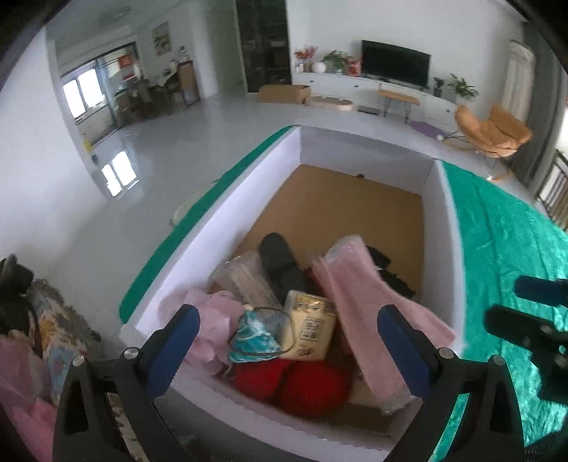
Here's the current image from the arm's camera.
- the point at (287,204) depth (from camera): 15.0 in
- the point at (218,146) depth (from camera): 73.7 in
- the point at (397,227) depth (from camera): 13.3 in
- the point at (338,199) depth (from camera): 15.2 in
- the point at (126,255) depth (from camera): 45.7 in
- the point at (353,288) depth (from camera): 8.0 in
